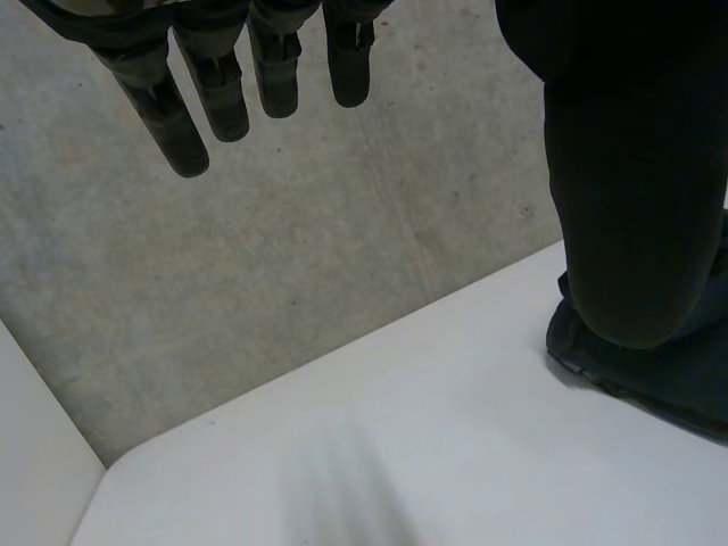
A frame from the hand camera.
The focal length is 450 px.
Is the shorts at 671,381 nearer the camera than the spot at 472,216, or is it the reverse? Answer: the shorts at 671,381
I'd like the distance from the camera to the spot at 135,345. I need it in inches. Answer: 25.3 in
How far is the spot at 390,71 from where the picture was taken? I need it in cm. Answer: 65.5 cm
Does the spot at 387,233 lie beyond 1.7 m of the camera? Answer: no
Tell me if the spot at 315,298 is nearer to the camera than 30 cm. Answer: no
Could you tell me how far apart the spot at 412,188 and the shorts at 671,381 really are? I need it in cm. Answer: 45.2 cm
